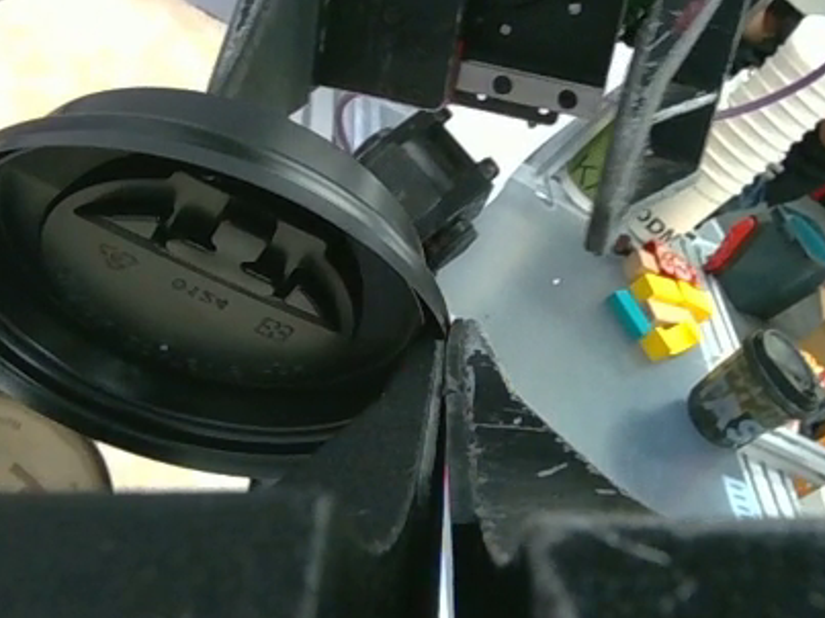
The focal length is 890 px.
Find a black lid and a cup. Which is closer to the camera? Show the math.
Black lid: pixel (160, 256), depth ≈ 15.0 cm
Cup: pixel (756, 393), depth ≈ 78.6 cm
Comparison: 15.0 < 78.6
Closer: black lid
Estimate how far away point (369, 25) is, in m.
0.261
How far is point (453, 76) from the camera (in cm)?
26.5
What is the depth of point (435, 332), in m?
0.142
